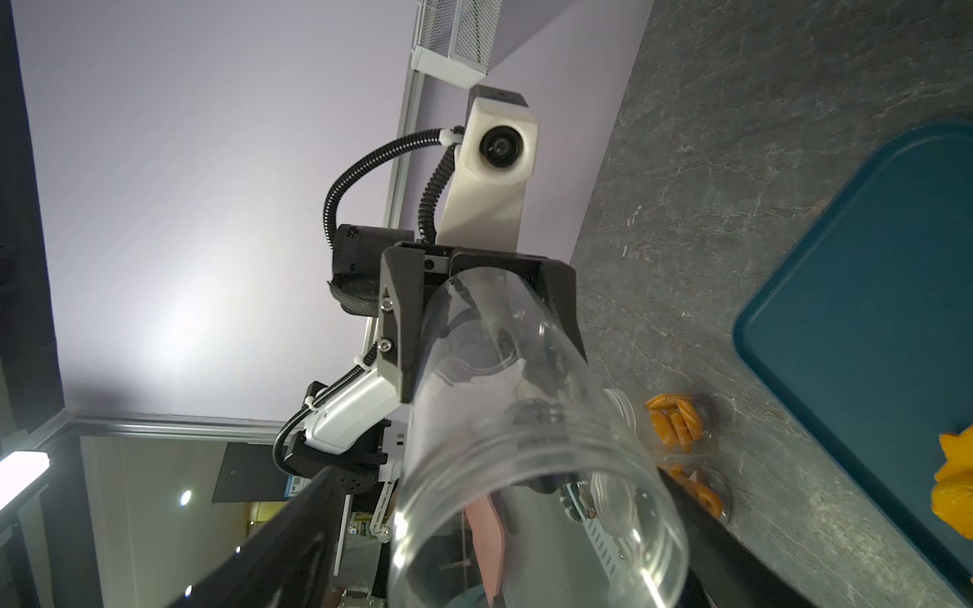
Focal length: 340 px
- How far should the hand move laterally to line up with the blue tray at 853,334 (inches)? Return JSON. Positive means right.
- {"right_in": 11.6}
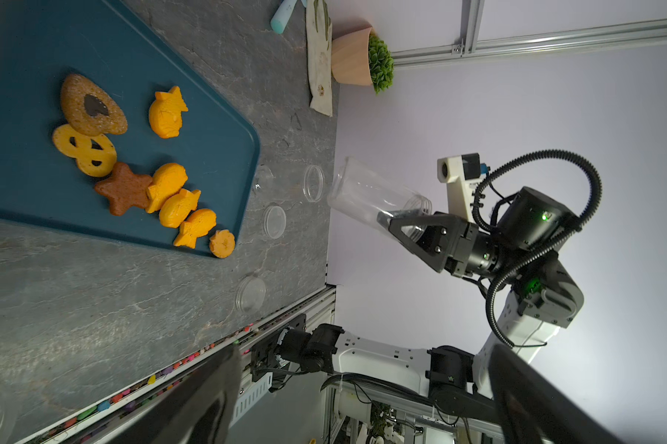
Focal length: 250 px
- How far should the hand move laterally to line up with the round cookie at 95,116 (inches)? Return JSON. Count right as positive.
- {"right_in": -9.6}
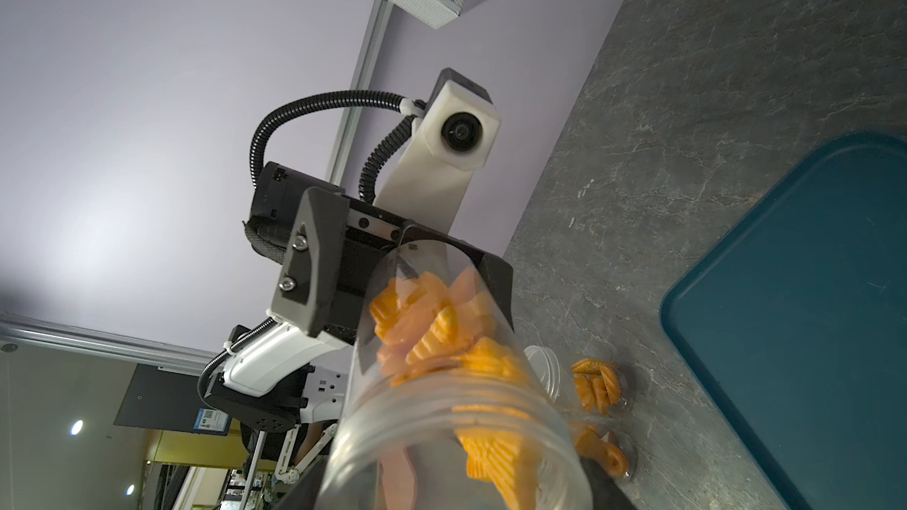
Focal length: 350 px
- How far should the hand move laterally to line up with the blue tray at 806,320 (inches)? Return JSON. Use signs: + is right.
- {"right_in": 11.3}
